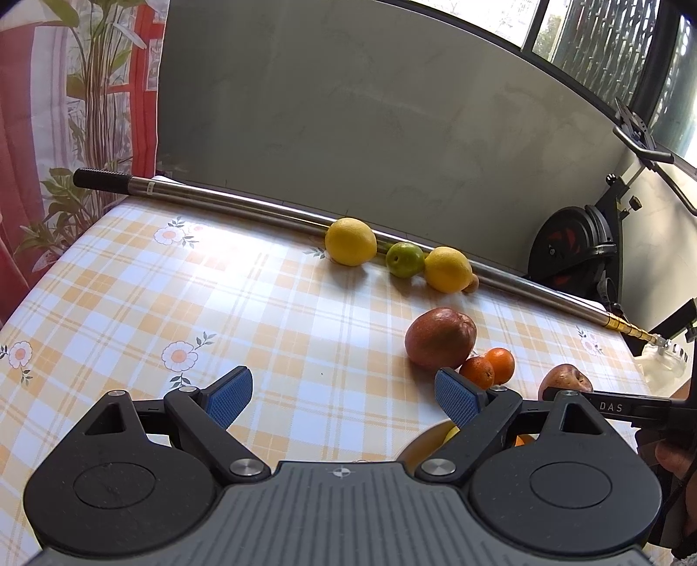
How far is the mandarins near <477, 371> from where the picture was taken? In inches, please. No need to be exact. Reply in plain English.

Along the camera's viewing axis, the mandarins near <477, 371> is 11 in out.

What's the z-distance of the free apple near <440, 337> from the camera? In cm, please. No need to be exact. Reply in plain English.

Measured from the camera, the free apple near <440, 337> is 28 cm away.

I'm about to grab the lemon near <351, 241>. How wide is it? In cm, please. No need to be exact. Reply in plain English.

Edge to edge, the lemon near <351, 241> spans 6 cm.

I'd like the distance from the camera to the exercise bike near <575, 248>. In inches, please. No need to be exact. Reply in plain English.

The exercise bike near <575, 248> sits 42 in from the camera.

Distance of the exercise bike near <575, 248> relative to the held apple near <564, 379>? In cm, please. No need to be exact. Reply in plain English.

distance from the held apple near <564, 379> to the exercise bike near <575, 248> is roughly 113 cm

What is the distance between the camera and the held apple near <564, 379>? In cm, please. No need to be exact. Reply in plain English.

Seen from the camera, the held apple near <564, 379> lies at a depth of 24 cm.

